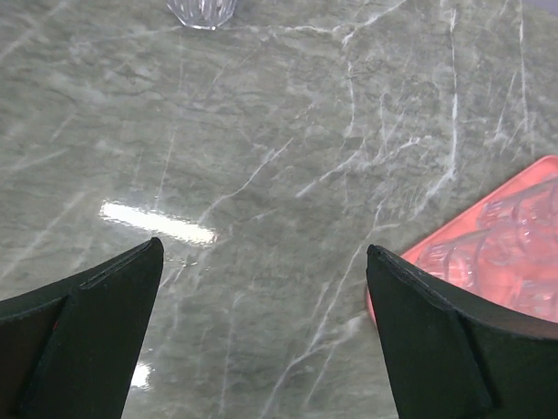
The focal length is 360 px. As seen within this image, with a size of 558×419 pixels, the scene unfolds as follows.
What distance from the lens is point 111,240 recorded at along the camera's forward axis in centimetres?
29.4

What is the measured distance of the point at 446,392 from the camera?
0.08m

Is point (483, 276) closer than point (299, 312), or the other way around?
point (299, 312)

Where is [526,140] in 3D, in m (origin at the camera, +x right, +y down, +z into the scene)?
(0.291, -0.082, 0.416)

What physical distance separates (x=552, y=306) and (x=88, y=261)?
18.26 inches

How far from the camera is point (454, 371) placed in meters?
0.07

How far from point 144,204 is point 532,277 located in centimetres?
40.6

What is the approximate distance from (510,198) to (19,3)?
518 millimetres

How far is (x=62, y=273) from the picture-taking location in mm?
282

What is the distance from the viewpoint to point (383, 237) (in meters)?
0.35

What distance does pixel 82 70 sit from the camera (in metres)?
0.31

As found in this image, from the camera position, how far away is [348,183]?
0.35 metres

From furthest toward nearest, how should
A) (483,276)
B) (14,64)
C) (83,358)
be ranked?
(483,276) → (14,64) → (83,358)

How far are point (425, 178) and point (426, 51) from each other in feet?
0.49

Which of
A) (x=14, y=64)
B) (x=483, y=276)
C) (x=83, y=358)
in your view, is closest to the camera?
(x=83, y=358)

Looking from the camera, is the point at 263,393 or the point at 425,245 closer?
the point at 263,393

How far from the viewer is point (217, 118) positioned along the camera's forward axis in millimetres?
332

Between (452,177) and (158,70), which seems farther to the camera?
(452,177)

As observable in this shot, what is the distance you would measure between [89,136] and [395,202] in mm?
291

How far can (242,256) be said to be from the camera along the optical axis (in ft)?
1.04

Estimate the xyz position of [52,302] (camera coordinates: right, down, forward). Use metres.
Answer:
(-0.053, 0.022, 0.083)

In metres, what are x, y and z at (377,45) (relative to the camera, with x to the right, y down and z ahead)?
(0.107, -0.180, 0.388)

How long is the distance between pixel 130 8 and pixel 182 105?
10.5cm
